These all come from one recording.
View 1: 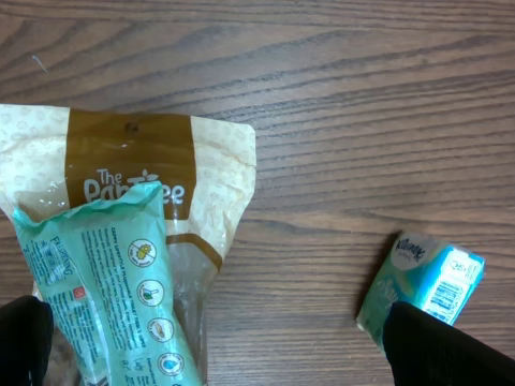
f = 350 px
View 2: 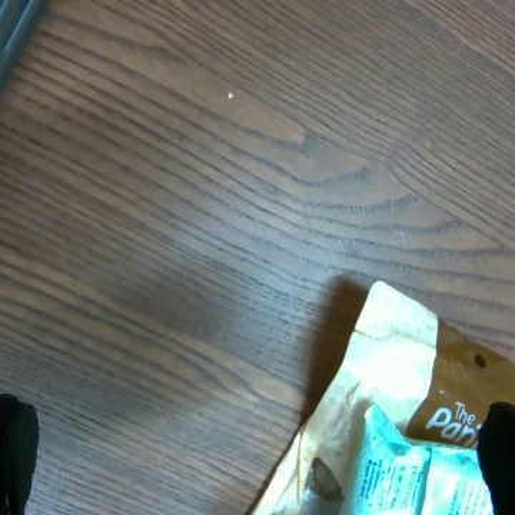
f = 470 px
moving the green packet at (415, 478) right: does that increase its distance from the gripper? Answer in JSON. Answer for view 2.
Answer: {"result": true}
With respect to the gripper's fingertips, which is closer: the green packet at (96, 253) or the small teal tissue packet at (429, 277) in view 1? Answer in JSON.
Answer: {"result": "green packet"}
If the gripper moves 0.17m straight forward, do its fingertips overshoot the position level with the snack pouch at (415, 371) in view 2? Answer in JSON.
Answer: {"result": true}
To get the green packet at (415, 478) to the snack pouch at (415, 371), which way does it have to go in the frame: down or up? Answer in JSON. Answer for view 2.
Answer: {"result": "up"}
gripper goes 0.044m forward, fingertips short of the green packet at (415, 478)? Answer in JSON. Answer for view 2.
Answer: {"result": true}
